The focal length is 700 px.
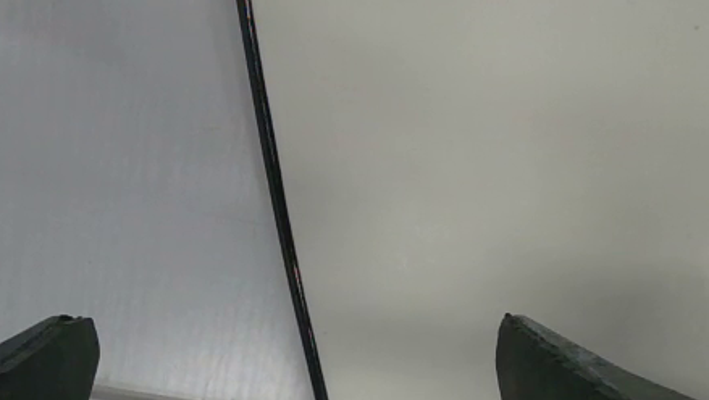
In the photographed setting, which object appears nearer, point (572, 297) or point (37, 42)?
point (37, 42)

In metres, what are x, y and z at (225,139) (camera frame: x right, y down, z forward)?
(-0.040, -0.018, 0.214)

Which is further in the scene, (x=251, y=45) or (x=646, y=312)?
(x=646, y=312)

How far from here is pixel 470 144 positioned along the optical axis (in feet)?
0.75

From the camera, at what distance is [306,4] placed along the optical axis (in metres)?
0.21

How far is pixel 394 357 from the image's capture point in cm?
23.2

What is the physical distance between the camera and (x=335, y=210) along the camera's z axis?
222 mm

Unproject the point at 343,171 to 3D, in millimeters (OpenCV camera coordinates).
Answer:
(-4, -9, 221)

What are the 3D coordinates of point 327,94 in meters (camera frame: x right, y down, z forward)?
(-0.009, -0.032, 0.217)

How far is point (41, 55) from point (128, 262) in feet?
0.22

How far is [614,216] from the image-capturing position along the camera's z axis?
243 mm

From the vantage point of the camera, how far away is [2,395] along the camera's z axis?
0.10m

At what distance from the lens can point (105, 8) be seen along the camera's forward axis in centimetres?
20.2

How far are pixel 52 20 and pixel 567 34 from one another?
0.517 ft

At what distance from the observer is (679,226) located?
0.818 ft

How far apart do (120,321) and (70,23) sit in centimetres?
9.1

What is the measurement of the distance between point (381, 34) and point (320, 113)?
30mm

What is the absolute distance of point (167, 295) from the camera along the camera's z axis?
217 millimetres

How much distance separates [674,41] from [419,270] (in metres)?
0.11
